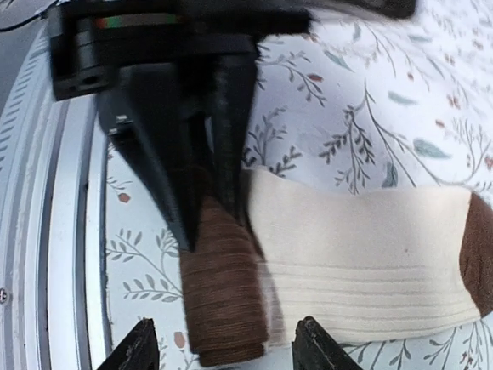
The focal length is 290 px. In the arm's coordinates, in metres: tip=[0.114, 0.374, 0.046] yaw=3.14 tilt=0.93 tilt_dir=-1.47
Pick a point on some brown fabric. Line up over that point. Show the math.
Brown fabric: at (227, 329)
Going straight down, the gripper lands at: (229, 331)
Error right in the picture: about 0.000 m
Error up in the picture: about 0.001 m
Picture right, in the arm's axes = (cos(yaw), sin(yaw)) = (cos(3.14), sin(3.14)) = (-1.000, 0.002)
Picture up, in the arm's axes = (-sin(yaw), cos(yaw)) = (-0.002, -1.000)
Move = error right * picture right + error up * picture up = 0.000 * (-1.000, 0.002) + 0.001 * (-0.002, -1.000) = (0.000, -0.001) m
Goal = tip + move = (0.114, 0.374) + (0.000, -0.001) = (0.114, 0.373) m
Distance to move = sqrt(0.000^2 + (-0.001)^2) = 0.001 m
Lined up before moving (within 0.02 m)? 0.001 < 0.02, so yes
